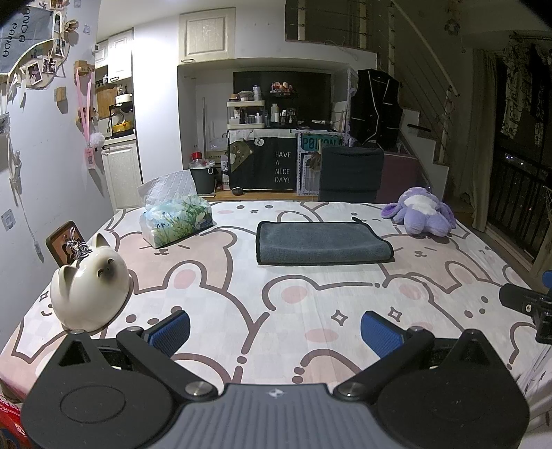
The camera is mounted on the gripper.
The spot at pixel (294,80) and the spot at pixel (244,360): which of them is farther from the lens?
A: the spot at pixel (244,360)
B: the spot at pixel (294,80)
B
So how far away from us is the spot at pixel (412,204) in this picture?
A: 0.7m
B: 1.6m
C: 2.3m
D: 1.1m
A
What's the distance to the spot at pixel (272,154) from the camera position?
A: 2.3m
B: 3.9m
A
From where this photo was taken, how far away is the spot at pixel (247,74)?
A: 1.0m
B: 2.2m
B
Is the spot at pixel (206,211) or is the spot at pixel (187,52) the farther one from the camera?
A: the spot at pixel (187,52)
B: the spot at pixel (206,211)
A
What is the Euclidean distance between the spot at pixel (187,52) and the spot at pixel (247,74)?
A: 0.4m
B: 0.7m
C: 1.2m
B
